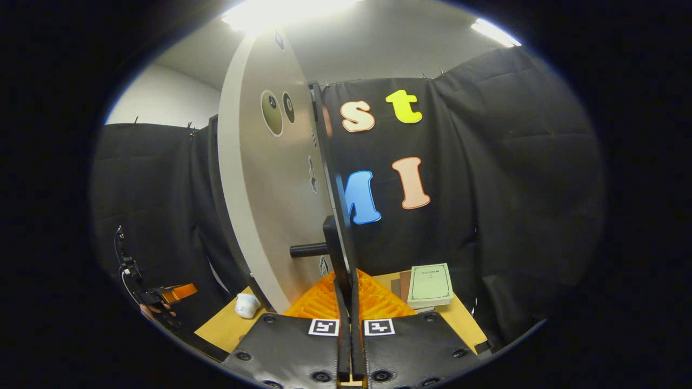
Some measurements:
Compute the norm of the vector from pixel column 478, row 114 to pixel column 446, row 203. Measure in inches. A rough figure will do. 25
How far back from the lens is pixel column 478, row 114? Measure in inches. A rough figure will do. 25
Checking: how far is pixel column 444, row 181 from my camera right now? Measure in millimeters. 872
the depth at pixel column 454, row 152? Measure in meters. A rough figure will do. 0.83
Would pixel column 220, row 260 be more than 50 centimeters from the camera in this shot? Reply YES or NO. YES
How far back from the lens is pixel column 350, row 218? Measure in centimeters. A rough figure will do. 92
